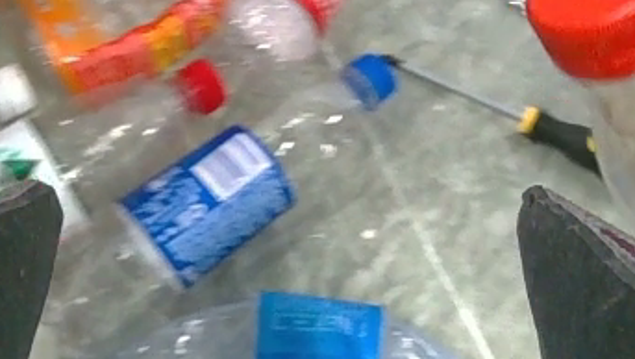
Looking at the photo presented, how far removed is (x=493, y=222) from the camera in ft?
1.555

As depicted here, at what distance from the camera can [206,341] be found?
40.4 centimetres

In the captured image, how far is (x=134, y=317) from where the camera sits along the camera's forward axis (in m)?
0.439

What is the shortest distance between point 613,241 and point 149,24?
1.275 ft

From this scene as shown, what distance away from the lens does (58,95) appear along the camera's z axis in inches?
17.74

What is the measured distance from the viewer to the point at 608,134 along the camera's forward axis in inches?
8.34

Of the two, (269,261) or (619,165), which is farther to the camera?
(269,261)

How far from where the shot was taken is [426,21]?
0.536 metres

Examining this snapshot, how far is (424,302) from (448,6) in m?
0.210

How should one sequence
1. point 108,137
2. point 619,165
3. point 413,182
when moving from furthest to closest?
point 413,182 > point 108,137 > point 619,165

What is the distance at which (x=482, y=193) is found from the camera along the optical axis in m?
0.481

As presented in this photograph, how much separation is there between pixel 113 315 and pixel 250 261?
0.079m

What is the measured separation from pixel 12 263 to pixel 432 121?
1.299 feet

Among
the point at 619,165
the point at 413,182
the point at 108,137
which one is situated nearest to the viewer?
the point at 619,165

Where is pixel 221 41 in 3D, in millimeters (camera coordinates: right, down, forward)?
(-56, -81, 464)

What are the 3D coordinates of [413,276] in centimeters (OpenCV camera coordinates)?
(5.4, 5.4, 45.7)

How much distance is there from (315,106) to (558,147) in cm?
15.2

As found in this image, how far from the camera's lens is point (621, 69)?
188mm

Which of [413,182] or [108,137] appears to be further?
[413,182]

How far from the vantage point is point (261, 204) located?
0.423 meters

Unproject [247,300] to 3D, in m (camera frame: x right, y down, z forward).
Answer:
(-0.038, 0.065, 0.445)

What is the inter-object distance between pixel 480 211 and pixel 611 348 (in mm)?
376
